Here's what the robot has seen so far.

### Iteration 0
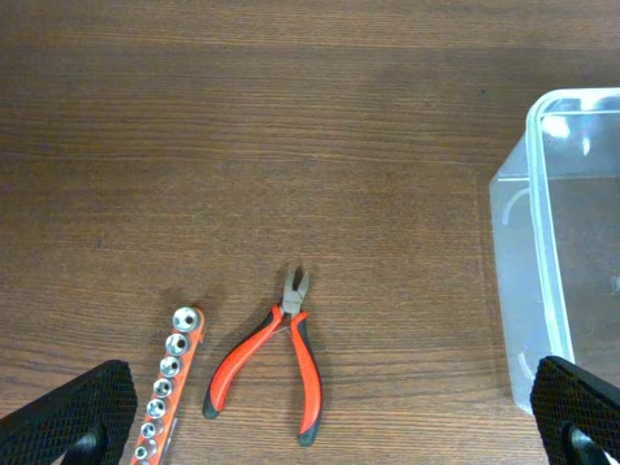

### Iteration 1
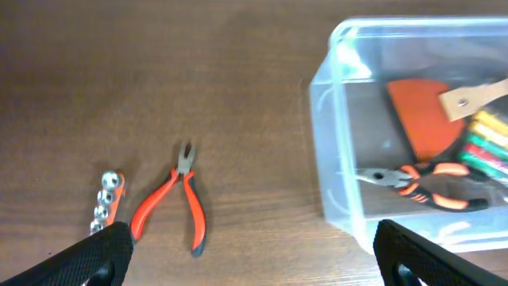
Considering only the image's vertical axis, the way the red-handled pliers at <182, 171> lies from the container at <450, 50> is down.
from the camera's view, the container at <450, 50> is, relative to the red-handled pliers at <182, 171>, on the right.
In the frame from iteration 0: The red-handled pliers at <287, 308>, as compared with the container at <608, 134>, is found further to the left in the image.
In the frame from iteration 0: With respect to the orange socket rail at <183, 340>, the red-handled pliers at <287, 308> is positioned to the right in the frame.
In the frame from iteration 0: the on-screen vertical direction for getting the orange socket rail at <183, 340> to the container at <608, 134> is up
